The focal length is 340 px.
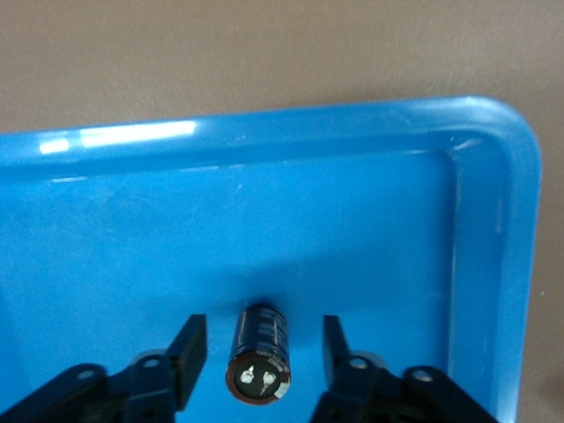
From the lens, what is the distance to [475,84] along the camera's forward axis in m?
0.174

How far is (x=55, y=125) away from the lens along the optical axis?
174 mm

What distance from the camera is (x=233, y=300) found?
0.197m

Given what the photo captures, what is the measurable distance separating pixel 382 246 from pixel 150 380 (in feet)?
0.438

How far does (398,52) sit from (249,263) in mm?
135

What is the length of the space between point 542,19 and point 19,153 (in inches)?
9.93

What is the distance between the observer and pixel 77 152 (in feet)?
0.483

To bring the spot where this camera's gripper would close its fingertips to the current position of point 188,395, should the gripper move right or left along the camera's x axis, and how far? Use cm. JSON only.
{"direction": "left", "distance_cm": 2.7}

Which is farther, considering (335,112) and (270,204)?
(270,204)

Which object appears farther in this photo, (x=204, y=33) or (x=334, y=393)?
(x=204, y=33)

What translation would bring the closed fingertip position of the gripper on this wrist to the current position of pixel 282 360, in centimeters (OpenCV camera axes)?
(0.9, 0.4, -1.0)

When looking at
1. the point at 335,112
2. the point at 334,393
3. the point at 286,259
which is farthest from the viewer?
the point at 286,259

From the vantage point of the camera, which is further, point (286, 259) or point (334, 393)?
point (286, 259)

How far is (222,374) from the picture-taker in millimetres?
209

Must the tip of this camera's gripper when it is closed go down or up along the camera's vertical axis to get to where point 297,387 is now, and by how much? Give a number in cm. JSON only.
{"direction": "down", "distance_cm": 4.5}

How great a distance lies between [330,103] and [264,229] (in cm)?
7.4

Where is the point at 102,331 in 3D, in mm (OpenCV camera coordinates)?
(-107, 69, 199)

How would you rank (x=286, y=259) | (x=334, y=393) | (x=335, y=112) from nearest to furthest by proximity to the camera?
(x=334, y=393)
(x=335, y=112)
(x=286, y=259)

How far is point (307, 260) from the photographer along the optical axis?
0.192 metres

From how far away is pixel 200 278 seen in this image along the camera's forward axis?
0.193 m

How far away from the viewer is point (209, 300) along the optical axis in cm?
19.7

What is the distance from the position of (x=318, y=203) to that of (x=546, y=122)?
128 millimetres

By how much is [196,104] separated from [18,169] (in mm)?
88

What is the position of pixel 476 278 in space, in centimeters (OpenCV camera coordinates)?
(10.3, 3.4, 18.2)

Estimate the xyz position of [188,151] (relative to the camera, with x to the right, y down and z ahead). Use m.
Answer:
(-0.043, -0.029, 0.152)

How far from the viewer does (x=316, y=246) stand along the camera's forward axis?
0.625 feet

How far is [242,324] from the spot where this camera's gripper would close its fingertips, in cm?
2.1
